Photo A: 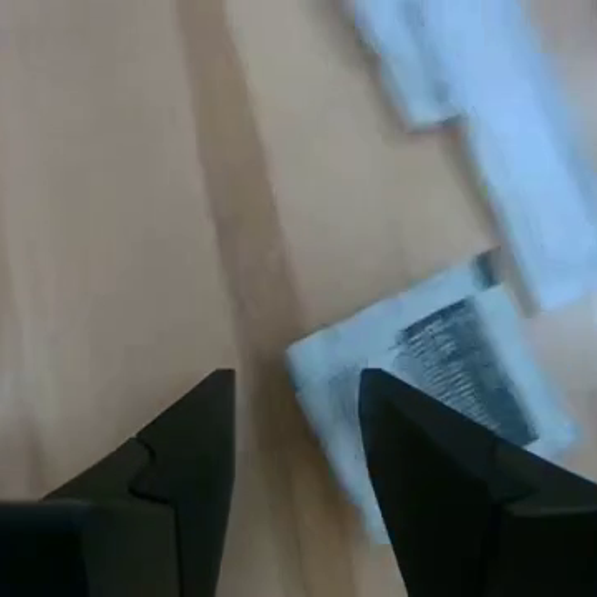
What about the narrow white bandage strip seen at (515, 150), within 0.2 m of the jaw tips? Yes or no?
Yes.
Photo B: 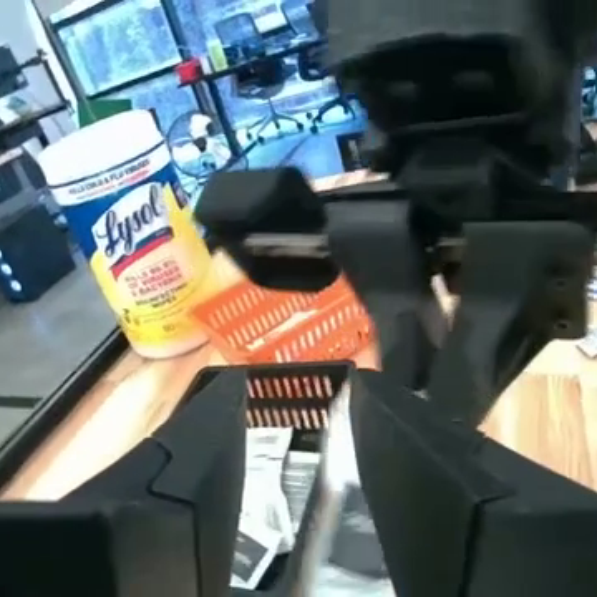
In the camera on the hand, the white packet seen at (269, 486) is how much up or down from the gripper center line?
0.154 m down.
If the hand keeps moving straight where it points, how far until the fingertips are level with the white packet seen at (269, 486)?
0.164 m.
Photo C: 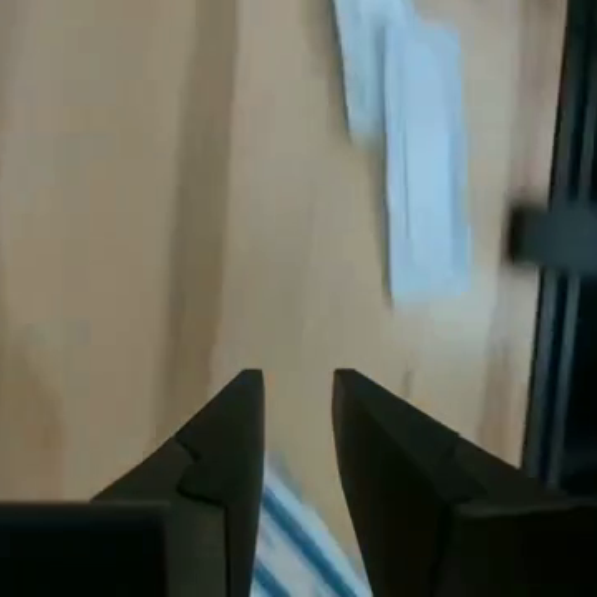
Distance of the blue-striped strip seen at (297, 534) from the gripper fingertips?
0.083 m.
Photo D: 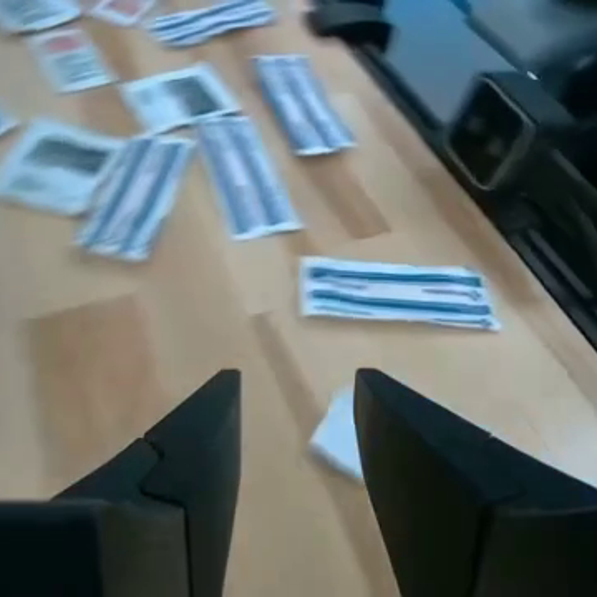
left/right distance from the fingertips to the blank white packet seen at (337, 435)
0.022 m right.
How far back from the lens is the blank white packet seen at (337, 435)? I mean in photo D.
0.203 m.
